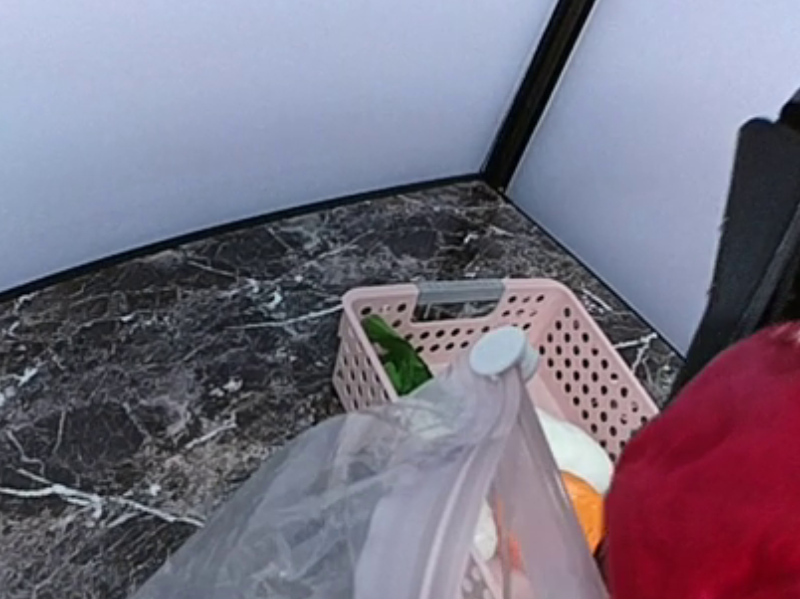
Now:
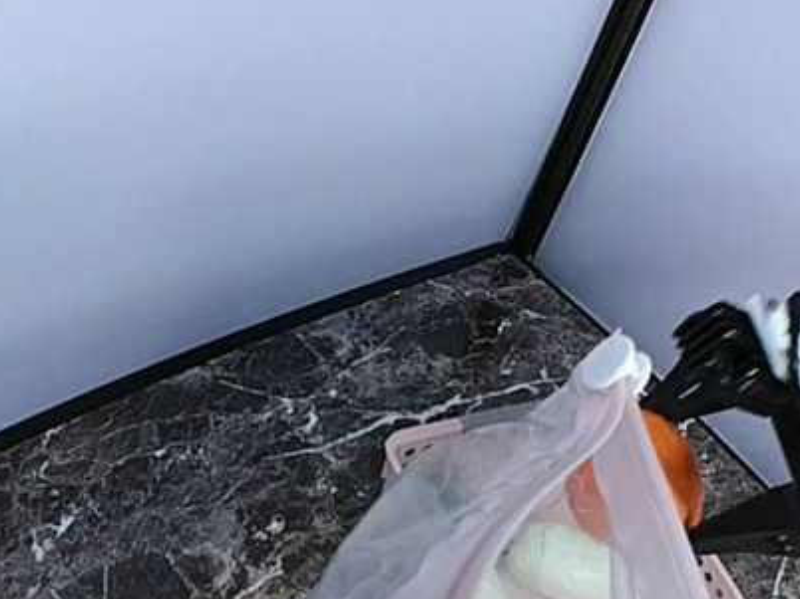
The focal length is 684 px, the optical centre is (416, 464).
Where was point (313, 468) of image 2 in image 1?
[274, 339]
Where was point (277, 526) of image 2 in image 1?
[234, 385]
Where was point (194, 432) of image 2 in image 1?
[161, 303]
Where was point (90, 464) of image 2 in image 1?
[58, 325]
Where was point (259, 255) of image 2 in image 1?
[236, 151]
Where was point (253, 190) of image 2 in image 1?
[233, 84]
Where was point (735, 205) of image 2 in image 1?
[698, 132]
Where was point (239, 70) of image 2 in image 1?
out of view
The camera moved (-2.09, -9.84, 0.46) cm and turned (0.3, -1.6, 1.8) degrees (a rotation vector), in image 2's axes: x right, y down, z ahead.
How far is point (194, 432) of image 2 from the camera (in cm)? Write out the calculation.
Match in image 1: (161, 303)
Lens distortion: too large to triangulate
Depth ≈ 52.6 cm
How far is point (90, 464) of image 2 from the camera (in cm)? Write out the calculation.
Match in image 1: (58, 325)
Lens distortion: too large to triangulate
Depth ≈ 48.2 cm
